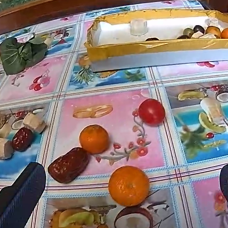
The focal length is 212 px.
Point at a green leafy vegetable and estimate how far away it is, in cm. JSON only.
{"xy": [21, 52], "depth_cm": 40.1}
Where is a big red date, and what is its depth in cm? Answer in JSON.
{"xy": [68, 164], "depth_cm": 19.4}
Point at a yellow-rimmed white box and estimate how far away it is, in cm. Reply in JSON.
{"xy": [170, 54], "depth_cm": 32.7}
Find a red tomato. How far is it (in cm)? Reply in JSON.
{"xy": [151, 111], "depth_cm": 23.8}
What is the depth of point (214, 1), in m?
1.24
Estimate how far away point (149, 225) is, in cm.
16.1
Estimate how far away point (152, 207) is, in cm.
17.5
